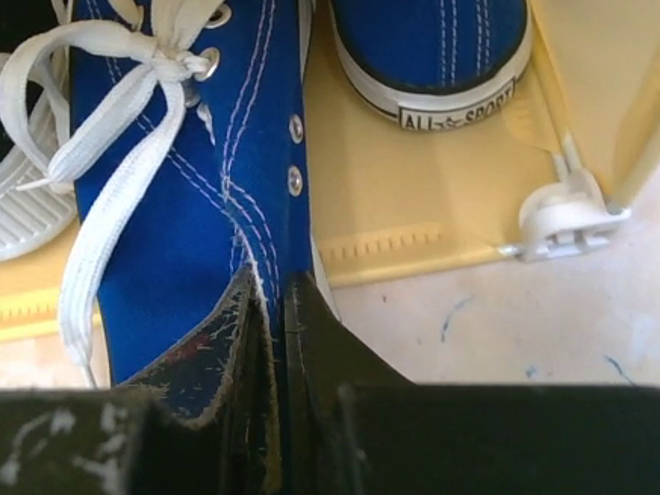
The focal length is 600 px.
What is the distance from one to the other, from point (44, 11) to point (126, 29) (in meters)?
0.067

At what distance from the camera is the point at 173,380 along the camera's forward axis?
0.086m

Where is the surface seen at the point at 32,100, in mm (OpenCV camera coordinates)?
(-90, -45, 172)

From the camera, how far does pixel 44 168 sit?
0.177m

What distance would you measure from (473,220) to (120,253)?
0.373 feet

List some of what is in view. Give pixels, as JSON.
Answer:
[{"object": "loose lace", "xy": [90, 242]}]

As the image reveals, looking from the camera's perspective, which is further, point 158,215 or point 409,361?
point 409,361

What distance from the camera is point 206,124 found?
6.12 inches

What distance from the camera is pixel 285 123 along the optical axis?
15.5cm

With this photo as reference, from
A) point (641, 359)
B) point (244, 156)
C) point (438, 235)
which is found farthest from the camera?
point (438, 235)

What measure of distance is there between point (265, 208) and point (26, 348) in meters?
0.130

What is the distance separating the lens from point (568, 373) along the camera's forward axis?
7.15 inches

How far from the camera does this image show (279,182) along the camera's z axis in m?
0.148

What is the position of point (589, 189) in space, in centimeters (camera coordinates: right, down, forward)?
(7.5, -1.7, 17.5)

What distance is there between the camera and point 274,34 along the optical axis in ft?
0.527

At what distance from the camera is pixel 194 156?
0.160 m

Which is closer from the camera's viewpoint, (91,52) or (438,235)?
(91,52)

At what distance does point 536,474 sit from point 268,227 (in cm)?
11.4
